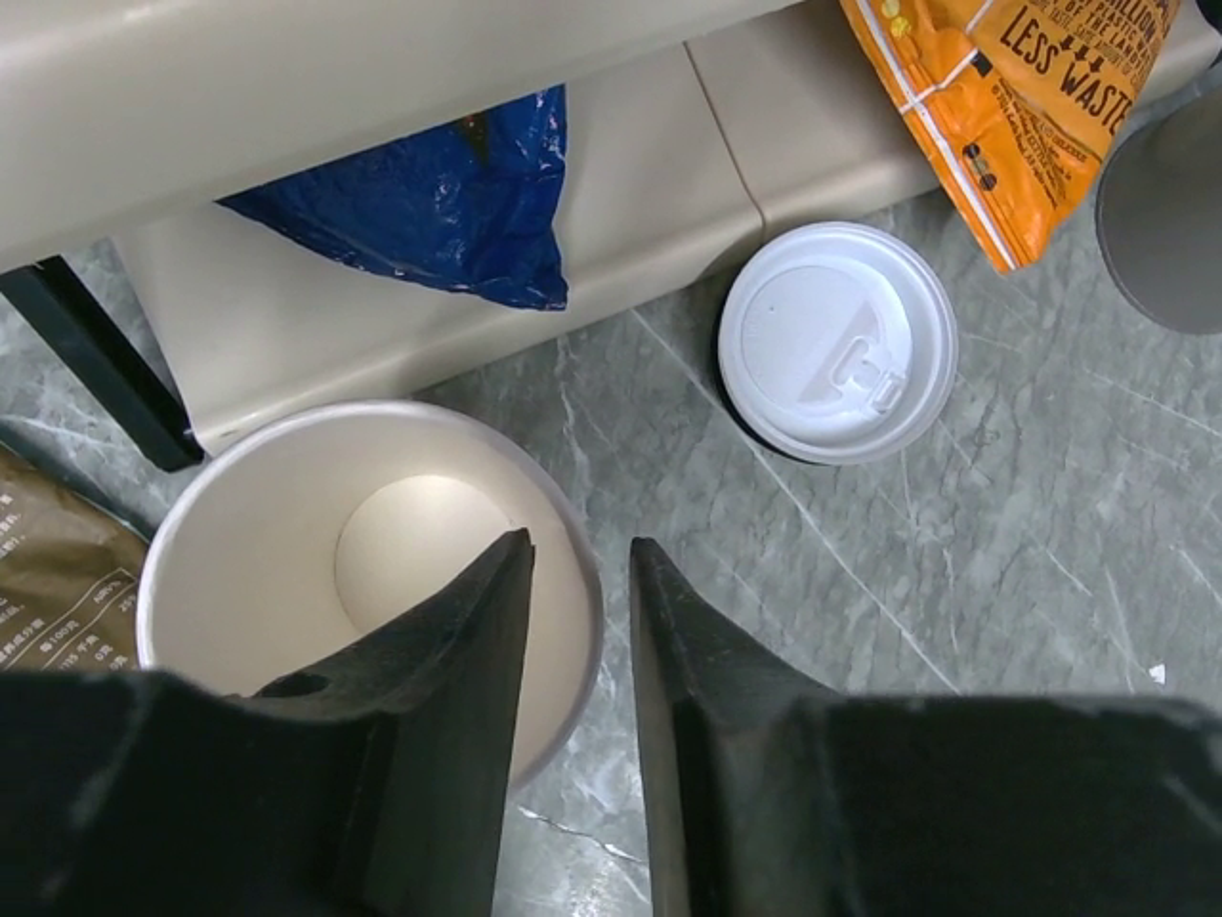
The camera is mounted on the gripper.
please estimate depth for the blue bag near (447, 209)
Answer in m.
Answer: 0.24 m, roughly.
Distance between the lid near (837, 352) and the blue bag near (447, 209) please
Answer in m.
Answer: About 0.16 m.
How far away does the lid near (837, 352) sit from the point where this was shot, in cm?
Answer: 29 cm, roughly.
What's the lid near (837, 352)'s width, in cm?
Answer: 9 cm or so.
